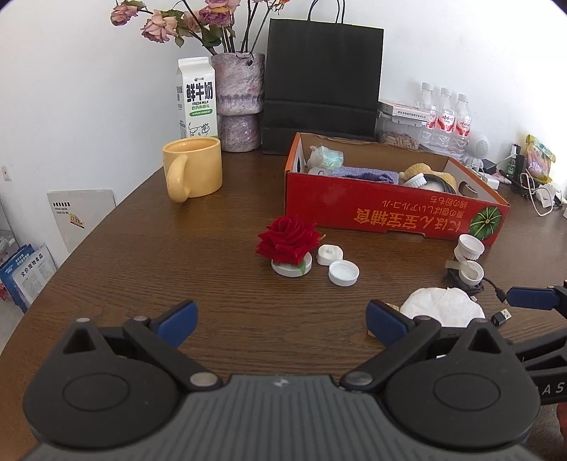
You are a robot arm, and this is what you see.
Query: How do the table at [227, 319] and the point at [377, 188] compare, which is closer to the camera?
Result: Pretty sure it's the table at [227, 319].
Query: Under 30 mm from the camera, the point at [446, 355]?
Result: No
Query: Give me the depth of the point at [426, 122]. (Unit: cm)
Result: 52.5 cm or so.
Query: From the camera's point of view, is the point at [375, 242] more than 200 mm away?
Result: Yes
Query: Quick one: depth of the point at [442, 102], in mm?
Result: The point at [442, 102] sits about 558 mm away.
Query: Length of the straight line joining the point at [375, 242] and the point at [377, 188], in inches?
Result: roughly 2.6 in
